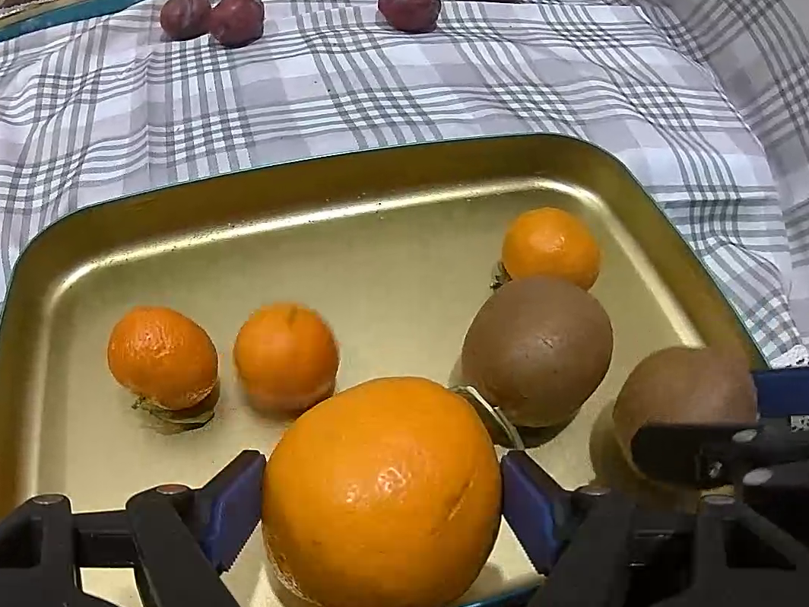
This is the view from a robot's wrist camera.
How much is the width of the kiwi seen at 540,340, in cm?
5.4
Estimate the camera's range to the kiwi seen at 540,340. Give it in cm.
19.7
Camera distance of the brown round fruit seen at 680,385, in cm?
17.3
